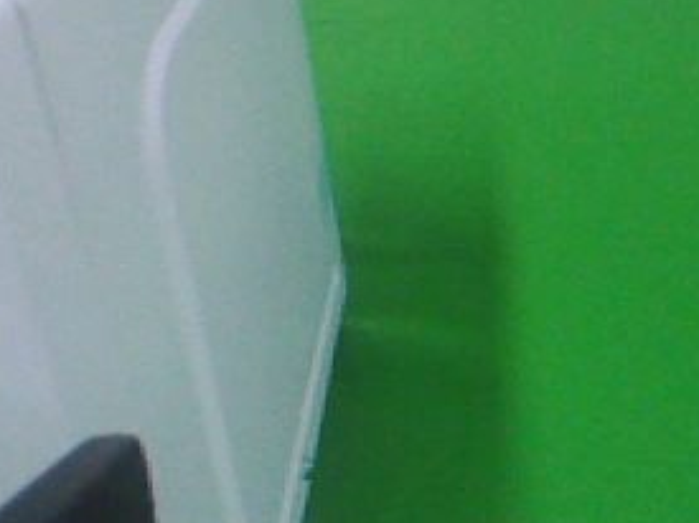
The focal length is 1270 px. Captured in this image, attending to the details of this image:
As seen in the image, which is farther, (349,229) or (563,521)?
(349,229)

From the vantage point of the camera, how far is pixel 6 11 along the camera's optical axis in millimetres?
219

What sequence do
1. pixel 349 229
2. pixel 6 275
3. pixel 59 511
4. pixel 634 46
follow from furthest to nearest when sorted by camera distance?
1. pixel 634 46
2. pixel 349 229
3. pixel 6 275
4. pixel 59 511

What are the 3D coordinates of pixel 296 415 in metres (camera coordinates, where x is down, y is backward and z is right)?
(0.053, -0.449, -0.018)

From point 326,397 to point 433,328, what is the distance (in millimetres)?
58

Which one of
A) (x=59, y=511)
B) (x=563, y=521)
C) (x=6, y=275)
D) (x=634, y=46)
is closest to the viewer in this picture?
(x=59, y=511)

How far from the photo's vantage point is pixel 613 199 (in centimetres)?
60.0

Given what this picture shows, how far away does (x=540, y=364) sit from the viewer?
50.8 cm

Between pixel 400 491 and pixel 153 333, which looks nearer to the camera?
pixel 153 333

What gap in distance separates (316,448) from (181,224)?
191 millimetres

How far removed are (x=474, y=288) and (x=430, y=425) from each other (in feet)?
0.29

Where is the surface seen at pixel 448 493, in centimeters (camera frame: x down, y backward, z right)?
(8.2, -45.6, 3.5)

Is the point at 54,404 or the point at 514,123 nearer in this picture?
the point at 54,404

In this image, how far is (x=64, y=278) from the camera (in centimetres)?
24.3

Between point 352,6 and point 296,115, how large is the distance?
1.350 feet

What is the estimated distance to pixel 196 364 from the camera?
0.33 meters

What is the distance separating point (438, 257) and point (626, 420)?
13.6cm

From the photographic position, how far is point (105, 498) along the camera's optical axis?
11.9 centimetres

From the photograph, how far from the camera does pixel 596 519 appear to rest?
17.20 inches

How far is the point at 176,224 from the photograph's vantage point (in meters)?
0.31

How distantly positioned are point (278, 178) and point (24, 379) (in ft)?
0.63

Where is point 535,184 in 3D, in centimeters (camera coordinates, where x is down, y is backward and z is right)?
(-3.8, -62.3, 9.1)

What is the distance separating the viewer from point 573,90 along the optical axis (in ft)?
2.33
